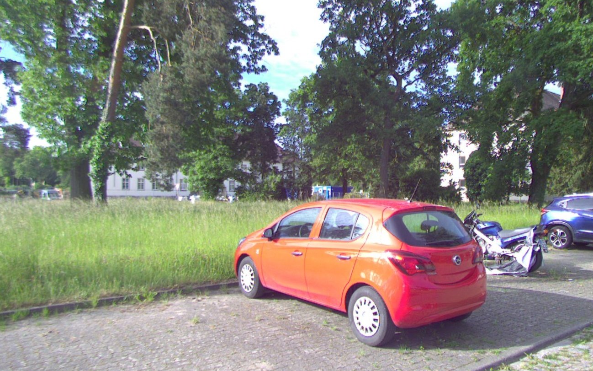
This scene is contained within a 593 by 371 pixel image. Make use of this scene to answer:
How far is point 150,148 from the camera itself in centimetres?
2184

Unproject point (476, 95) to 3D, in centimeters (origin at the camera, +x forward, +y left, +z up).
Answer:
(2751, -1114, 532)

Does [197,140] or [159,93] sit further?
[197,140]

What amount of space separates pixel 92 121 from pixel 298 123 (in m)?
27.1

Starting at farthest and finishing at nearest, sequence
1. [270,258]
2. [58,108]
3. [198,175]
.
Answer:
[198,175] > [58,108] > [270,258]

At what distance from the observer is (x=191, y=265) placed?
301 inches

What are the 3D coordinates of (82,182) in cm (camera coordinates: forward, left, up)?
(2771, 1268, 17)

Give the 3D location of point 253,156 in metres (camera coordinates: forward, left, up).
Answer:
(52.38, 4.87, 3.18)

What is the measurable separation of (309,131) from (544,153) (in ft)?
92.4

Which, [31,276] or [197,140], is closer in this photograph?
[31,276]

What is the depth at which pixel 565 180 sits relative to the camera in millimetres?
47126

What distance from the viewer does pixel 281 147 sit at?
5355 centimetres

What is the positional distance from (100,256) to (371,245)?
5.10 m

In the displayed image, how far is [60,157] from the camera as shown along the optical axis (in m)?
26.5

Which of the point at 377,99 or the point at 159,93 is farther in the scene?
the point at 377,99

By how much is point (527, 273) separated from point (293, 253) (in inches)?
205

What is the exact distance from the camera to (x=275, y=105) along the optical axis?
57134 mm

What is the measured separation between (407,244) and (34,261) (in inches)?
211

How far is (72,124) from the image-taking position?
26.6 metres

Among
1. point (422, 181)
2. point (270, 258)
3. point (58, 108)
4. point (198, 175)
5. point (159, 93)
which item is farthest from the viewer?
point (198, 175)

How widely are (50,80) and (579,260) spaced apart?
1018 inches

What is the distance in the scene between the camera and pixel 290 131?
5320 cm

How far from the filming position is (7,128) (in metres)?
37.7
